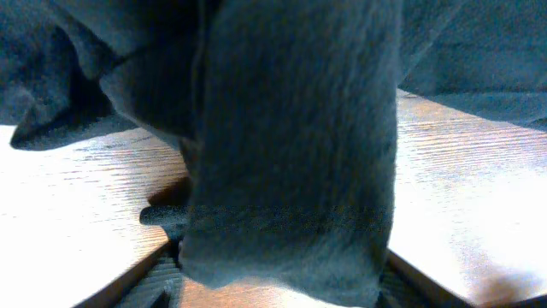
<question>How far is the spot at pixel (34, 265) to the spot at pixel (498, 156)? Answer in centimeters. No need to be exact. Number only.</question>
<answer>26</answer>
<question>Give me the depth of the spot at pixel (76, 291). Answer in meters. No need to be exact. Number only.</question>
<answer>0.15</answer>
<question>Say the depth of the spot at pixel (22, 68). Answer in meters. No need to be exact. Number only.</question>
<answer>0.08</answer>
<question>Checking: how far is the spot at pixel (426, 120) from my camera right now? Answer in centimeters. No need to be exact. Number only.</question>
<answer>13</answer>
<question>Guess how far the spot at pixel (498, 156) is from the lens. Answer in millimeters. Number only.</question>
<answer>162</answer>
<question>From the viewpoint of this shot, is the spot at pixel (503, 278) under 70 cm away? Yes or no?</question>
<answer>Yes</answer>
